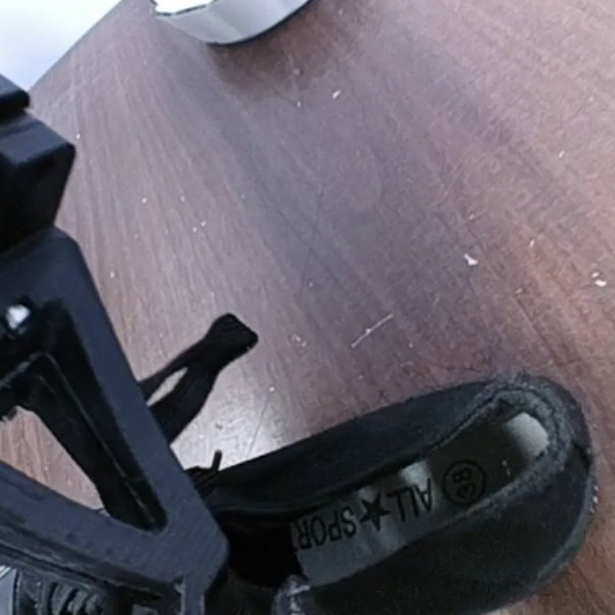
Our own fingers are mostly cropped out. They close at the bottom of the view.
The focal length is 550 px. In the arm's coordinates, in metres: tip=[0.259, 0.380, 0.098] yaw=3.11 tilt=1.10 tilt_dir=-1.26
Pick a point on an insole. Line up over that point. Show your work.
Insole: at (352, 534)
Where the gripper would land: (388, 601)
Gap right in the image ≈ -0.004 m
Gap up in the image ≈ 0.021 m
Image right, in the arm's axes = (cos(yaw), sin(yaw)) = (cos(3.11), sin(3.11)) = (-1.000, 0.032)
Image up, in the arm's axes = (-sin(yaw), cos(yaw)) = (-0.032, -1.000)
Move = gap right × image right + gap up × image up = -0.004 × (-1.000, 0.032) + 0.021 × (-0.032, -1.000) = (0.003, -0.021) m
Target = tip + move = (0.259, 0.380) + (0.003, -0.021) = (0.262, 0.359) m
Length of the move = √(0.003² + (-0.021)²) = 0.021 m
Lined up already (within 0.02 m)? 0.021 ≥ 0.02, so no
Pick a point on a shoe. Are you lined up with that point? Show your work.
Shoe: at (435, 510)
Where the gripper would land: (388, 601)
Gap right in the image ≈ 0.022 m
Gap up in the image ≈ 0.023 m
Image right, in the arm's axes = (cos(yaw), sin(yaw)) = (cos(3.11), sin(3.11)) = (-1.000, 0.032)
Image up, in the arm's axes = (-sin(yaw), cos(yaw)) = (-0.032, -1.000)
Move = gap right × image right + gap up × image up = 0.022 × (-1.000, 0.032) + 0.023 × (-0.032, -1.000) = (-0.023, -0.022) m
Target = tip + move = (0.259, 0.380) + (-0.023, -0.022) = (0.236, 0.358) m
Length of the move = √((-0.023)² + (-0.022)²) = 0.032 m
Lined up (within 0.02 m)? 0.032 ≥ 0.02, so no
